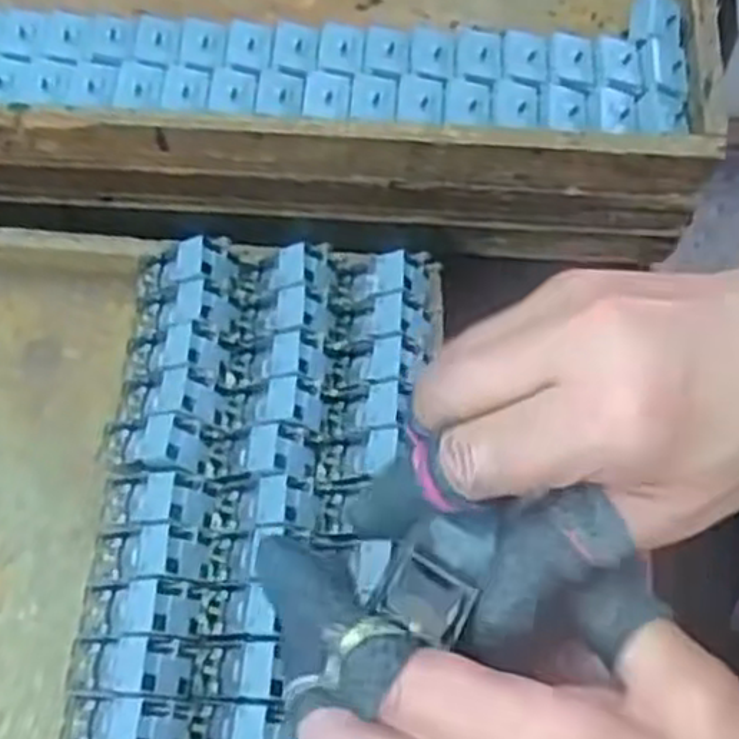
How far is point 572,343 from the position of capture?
0.253 m

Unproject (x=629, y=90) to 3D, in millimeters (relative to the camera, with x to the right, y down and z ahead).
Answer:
(131, -140, 465)

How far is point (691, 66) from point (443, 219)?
0.491 feet

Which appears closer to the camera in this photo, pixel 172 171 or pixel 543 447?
pixel 543 447

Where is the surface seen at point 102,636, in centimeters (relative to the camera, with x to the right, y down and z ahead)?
(-11.7, 11.7, 43.3)

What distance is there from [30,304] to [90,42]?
5.55 inches

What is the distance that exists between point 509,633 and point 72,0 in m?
0.438

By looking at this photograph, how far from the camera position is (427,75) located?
1.532 feet

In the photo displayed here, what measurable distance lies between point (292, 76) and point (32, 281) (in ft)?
0.589

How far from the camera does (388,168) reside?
472 mm

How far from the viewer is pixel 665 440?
24.2cm

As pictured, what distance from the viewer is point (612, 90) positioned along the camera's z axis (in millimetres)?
465

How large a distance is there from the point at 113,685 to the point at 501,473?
9.10 inches

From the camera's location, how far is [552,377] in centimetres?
25.4

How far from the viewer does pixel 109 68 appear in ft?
1.554

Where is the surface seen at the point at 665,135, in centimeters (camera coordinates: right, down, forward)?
(14.4, -11.4, 45.0)

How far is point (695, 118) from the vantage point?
45.5 centimetres

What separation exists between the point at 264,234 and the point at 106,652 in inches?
9.28

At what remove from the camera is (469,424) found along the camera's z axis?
26.5 centimetres
